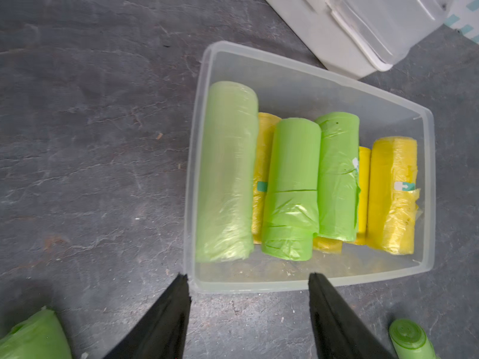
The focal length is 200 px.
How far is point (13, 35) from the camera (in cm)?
19.3
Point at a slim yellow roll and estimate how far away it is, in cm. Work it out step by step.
Location: (268, 120)
Edge pixels: (259, 243), (270, 114)
Size in pixels = √((270 − 259)² + (243 − 114)²) = 129 px
Real size ≈ 13.3 cm
Depth = focal length × real size / size in pixels = 200 × 13.3 / 129 = 20.6 cm
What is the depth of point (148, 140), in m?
0.23
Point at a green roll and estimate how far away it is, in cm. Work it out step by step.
Location: (290, 226)
Edge pixels: (286, 259), (302, 118)
Size in pixels = √((302 − 286)² + (259 − 118)²) = 142 px
Real size ≈ 12.5 cm
Depth = focal length × real size / size in pixels = 200 × 12.5 / 142 = 17.6 cm
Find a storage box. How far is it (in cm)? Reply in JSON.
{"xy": [298, 90], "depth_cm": 22.9}
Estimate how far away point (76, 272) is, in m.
0.20
